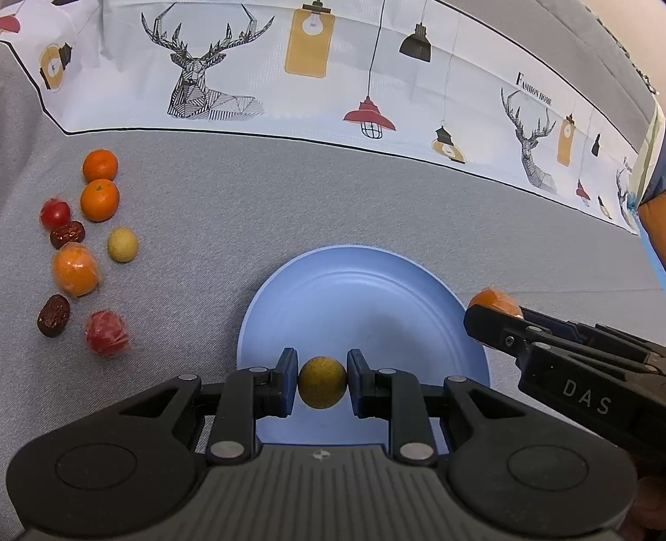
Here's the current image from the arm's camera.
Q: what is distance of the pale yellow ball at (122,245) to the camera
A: around 20.6 centimeters
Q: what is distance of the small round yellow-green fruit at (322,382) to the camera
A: around 12.7 centimeters
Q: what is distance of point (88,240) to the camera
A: around 21.5 centimeters
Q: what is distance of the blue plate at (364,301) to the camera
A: around 26.1 centimeters
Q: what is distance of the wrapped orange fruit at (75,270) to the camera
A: around 17.2 centimeters
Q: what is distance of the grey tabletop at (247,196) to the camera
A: around 29.4 centimeters
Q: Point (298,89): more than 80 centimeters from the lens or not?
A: nope
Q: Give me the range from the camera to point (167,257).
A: around 23.4 centimeters
